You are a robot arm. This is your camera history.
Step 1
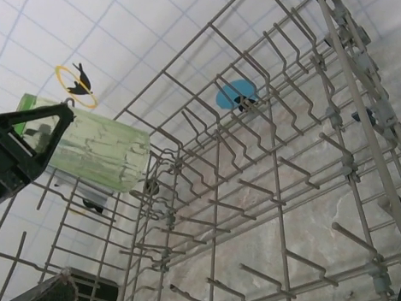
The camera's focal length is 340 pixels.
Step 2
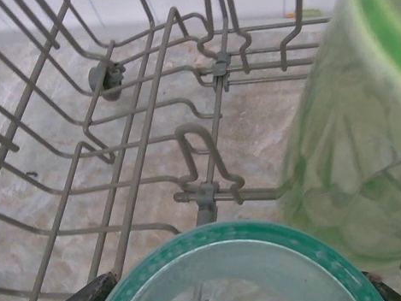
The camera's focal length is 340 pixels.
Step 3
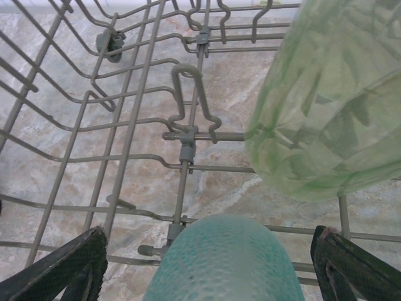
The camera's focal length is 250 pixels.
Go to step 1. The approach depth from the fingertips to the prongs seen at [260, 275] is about 22 cm.
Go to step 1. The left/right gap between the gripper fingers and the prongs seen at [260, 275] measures 3 cm right.
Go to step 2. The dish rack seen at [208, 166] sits 22 cm from the camera.
